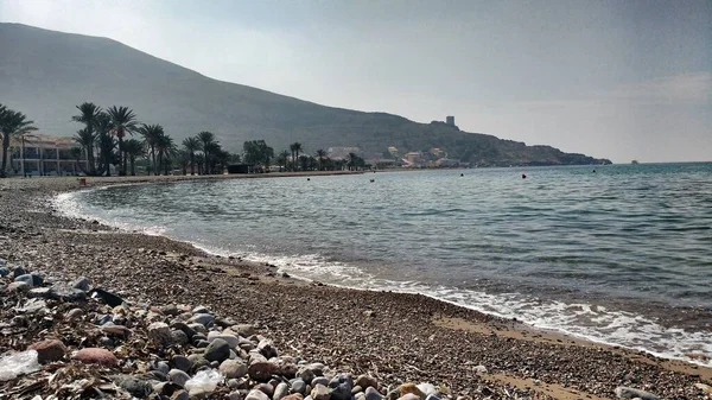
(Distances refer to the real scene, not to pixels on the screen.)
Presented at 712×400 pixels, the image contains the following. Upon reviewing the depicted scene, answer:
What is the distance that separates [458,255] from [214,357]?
35.3 feet

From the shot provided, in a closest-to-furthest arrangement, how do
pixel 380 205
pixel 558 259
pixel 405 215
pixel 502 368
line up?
pixel 502 368 → pixel 558 259 → pixel 405 215 → pixel 380 205

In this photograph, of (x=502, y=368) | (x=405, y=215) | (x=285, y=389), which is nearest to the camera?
(x=285, y=389)

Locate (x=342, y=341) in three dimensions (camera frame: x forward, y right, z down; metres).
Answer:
(6.32, -0.19, 1.93)

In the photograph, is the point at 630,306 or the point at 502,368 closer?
the point at 502,368

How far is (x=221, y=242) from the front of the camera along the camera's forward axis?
1755 cm

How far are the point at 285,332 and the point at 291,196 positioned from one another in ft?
138

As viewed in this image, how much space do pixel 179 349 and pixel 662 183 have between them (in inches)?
2793

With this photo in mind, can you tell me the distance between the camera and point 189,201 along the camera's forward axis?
39.0 m

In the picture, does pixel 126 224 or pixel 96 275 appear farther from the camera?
pixel 126 224

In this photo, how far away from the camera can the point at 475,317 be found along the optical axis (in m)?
8.38

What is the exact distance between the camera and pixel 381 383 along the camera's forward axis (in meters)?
4.53

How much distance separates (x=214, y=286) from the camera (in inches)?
367

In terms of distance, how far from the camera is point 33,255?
10.3 m

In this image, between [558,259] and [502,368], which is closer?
[502,368]

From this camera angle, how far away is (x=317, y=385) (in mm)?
3994

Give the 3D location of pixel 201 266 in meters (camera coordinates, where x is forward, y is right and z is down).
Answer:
(11.83, -3.96, 1.70)

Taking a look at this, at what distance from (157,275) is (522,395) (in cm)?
747

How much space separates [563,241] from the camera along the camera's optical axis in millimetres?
16531

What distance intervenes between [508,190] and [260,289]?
47801mm

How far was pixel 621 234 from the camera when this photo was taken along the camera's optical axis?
18.2 meters

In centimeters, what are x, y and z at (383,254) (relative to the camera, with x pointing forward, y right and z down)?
(1473, 89, 174)

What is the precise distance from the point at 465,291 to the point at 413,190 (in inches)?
1971
